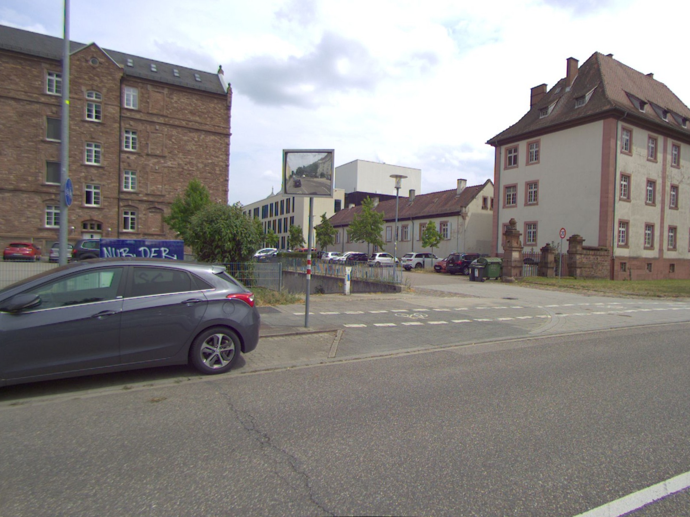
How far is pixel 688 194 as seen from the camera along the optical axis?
118ft

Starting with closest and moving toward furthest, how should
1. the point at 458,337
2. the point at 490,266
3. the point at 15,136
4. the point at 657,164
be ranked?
the point at 458,337 < the point at 490,266 < the point at 657,164 < the point at 15,136

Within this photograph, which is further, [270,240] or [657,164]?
[270,240]

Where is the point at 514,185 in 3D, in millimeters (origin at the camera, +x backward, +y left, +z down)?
(-36357, -14869, -6174)

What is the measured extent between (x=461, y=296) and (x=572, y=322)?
5052mm

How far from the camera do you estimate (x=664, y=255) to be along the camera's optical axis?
3375 cm

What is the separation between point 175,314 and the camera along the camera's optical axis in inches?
214

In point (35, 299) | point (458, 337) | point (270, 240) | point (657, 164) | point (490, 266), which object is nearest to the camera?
point (35, 299)

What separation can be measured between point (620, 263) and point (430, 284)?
64.7 ft

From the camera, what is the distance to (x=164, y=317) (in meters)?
5.35

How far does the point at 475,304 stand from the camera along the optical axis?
1246 centimetres

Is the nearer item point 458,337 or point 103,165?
point 458,337

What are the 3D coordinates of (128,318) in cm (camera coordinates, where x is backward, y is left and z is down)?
(-521, 256, 68)

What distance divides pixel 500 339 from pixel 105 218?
4263 cm

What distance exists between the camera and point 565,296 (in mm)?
15463

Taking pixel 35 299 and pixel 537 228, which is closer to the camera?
pixel 35 299

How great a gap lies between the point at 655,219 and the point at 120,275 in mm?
39311

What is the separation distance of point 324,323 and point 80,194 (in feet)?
133

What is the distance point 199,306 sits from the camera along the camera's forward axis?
5606 mm

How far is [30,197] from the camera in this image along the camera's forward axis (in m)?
39.6

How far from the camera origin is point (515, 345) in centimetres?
733

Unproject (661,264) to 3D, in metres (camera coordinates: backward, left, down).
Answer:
(-33.46, -26.15, 0.48)

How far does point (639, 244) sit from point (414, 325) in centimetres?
3135
